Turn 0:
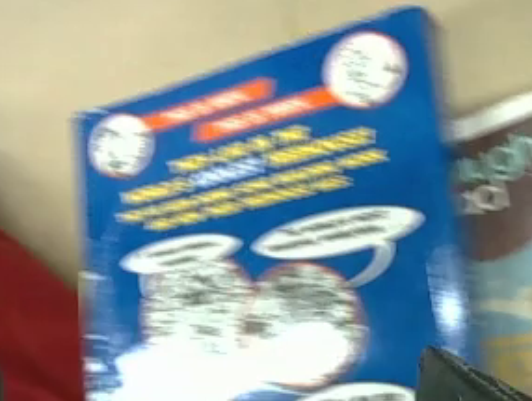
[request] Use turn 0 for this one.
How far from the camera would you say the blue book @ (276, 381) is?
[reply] 9 inches
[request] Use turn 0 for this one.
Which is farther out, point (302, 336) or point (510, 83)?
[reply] point (510, 83)
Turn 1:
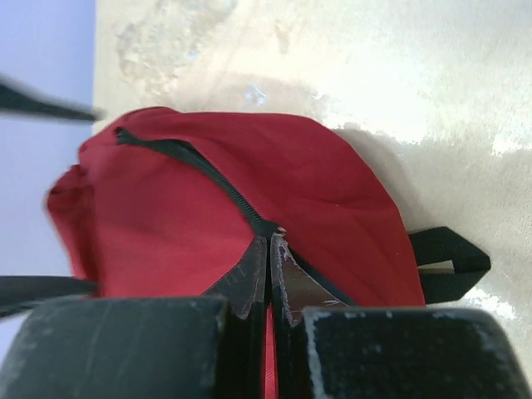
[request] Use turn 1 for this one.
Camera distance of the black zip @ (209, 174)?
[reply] 8 inches
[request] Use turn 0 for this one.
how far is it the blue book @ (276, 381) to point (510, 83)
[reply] 6 inches
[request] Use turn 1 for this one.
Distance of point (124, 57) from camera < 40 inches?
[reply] yes
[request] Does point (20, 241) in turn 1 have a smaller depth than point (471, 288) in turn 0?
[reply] no
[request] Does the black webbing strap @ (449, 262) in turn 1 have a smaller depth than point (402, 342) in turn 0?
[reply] no
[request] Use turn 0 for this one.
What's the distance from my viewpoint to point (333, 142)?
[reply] 9 inches
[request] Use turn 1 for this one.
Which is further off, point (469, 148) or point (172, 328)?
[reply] point (469, 148)
